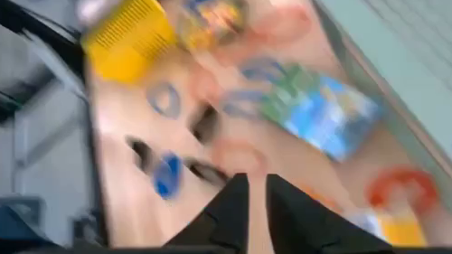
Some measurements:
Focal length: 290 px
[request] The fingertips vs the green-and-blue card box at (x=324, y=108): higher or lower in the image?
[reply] lower
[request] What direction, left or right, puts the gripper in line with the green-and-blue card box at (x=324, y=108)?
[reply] right
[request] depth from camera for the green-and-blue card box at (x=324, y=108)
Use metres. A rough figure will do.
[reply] 0.31
